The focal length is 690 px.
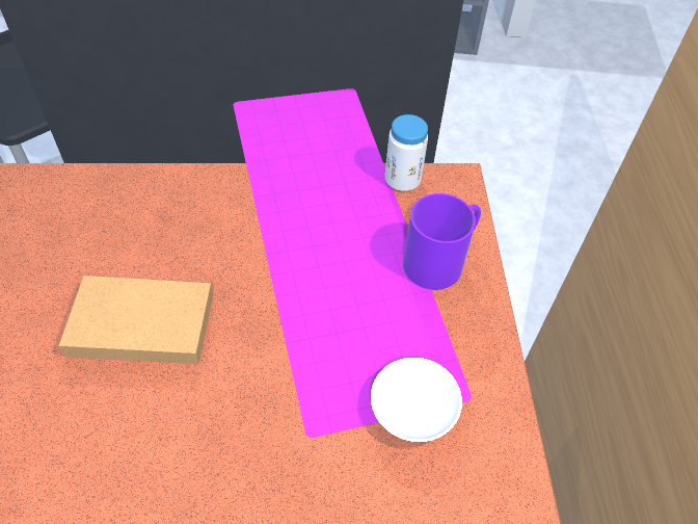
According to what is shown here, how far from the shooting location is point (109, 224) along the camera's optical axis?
105.3cm

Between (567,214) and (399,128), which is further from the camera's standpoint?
(567,214)

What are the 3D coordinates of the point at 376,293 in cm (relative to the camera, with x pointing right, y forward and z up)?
(4.0, 99.2, -4.6)

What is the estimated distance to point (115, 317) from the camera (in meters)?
0.921

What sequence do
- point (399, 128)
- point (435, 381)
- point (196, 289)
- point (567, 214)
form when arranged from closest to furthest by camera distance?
1. point (435, 381)
2. point (196, 289)
3. point (399, 128)
4. point (567, 214)

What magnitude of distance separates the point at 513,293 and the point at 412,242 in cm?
120.0

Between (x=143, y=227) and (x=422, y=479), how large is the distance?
0.554 meters

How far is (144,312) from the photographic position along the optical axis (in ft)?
3.041

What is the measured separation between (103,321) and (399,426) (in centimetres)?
40.8

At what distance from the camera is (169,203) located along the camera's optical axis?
1.082 meters

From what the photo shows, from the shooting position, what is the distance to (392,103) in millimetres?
1506

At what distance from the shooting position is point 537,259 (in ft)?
7.057

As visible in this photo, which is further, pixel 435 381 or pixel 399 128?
pixel 399 128

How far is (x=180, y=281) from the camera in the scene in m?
0.959

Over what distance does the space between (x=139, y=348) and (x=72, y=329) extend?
0.094m

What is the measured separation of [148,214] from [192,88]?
0.486m

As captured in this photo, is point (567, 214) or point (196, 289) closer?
point (196, 289)

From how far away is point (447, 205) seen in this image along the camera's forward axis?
38.50 inches

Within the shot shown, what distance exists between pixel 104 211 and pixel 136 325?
241 mm

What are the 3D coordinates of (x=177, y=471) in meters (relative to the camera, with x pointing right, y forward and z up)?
(-0.204, 0.830, -0.249)

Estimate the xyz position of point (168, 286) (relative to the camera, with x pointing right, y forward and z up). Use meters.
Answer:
(-0.245, 0.953, -0.033)

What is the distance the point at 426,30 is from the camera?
1.361 meters

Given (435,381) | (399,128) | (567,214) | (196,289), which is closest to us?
(435,381)
